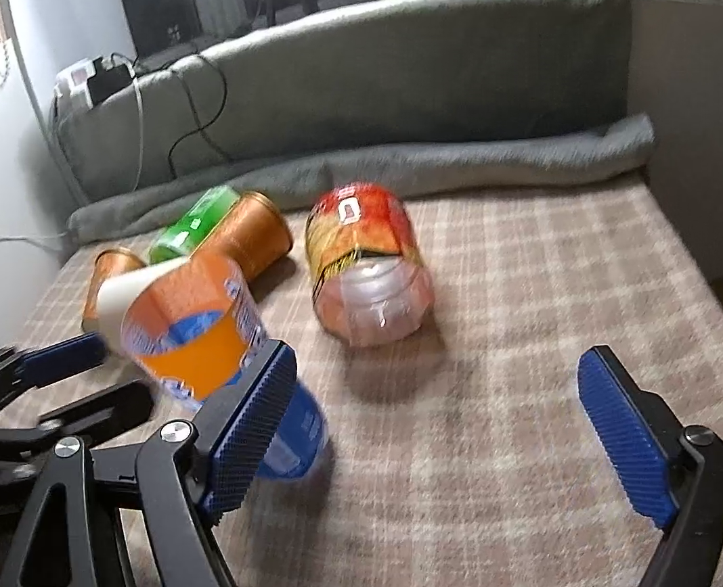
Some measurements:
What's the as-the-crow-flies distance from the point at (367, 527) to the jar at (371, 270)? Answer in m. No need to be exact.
0.15 m
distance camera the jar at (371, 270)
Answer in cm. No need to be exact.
24 cm
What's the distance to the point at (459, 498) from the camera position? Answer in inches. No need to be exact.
8 in
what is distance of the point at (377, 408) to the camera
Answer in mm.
252 mm
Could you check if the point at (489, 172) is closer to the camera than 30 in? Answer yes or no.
yes
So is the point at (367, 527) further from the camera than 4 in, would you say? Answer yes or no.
yes
